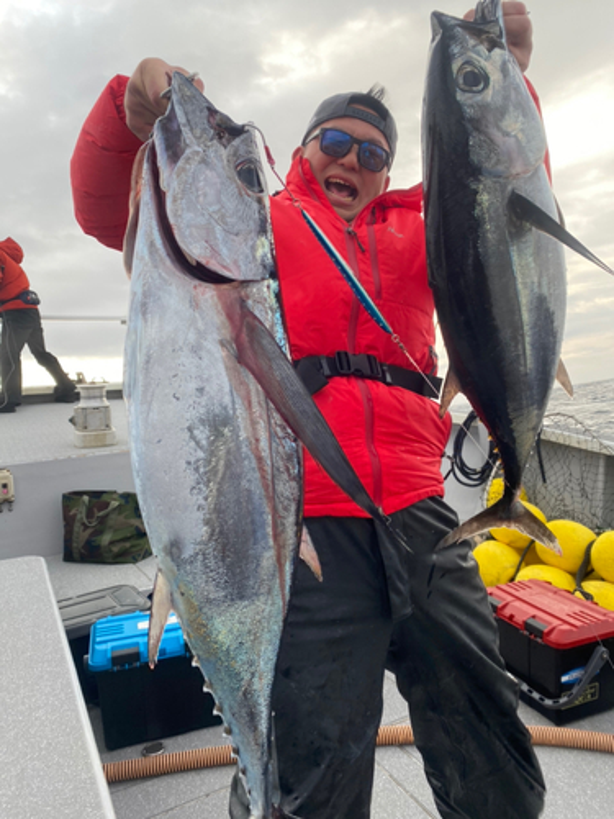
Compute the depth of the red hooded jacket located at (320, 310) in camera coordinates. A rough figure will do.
Looks like 1.2m.
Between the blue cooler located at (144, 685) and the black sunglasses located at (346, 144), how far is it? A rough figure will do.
1.3m or so.
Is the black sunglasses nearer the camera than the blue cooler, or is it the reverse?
The black sunglasses is nearer the lens.
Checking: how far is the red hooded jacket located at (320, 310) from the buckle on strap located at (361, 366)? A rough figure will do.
Somewhere around 0.1m.
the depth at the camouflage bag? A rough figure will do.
The camouflage bag sits about 2.6m away.
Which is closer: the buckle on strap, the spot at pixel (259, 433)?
the spot at pixel (259, 433)
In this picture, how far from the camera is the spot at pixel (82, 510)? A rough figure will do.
I'd say 2.6m.
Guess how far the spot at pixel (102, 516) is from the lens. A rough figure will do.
2.6m or so.
